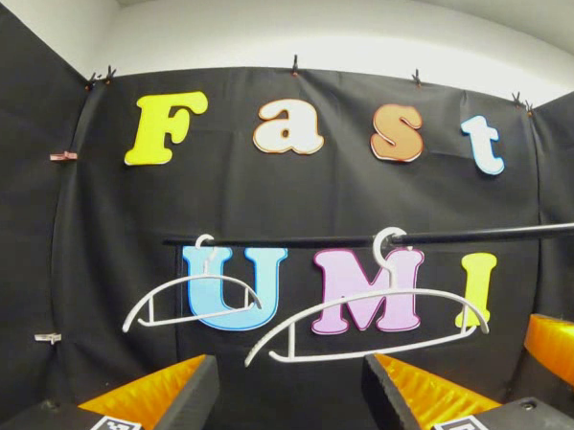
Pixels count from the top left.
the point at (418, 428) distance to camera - 7 cm
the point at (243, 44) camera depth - 140 cm
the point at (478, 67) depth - 128 cm
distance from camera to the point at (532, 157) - 91 cm
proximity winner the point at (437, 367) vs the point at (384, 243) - the point at (384, 243)
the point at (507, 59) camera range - 128 cm
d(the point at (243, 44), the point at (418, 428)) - 176 cm
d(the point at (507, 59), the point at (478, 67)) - 32 cm
